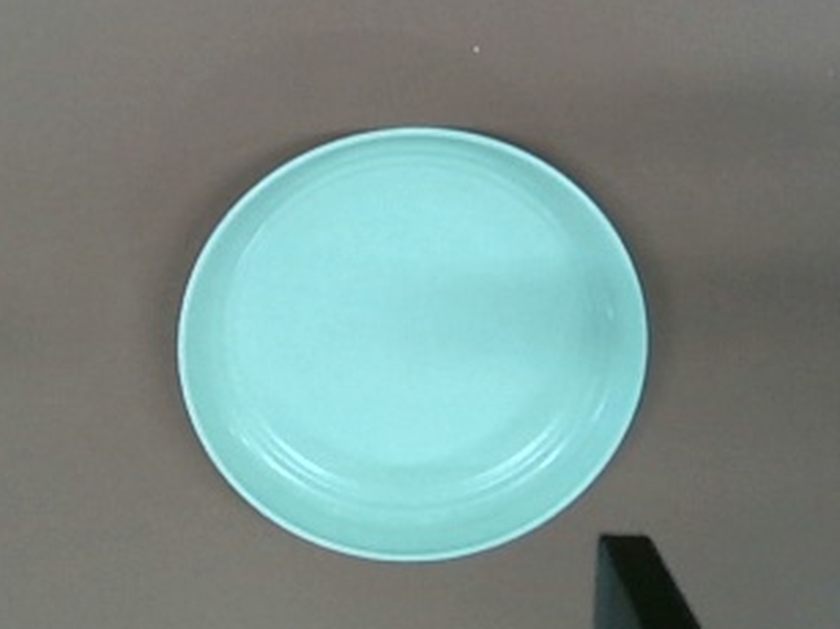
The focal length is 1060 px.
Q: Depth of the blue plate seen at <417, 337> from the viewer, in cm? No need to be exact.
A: 47 centimeters
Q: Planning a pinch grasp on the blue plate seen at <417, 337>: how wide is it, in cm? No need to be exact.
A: 20 centimeters
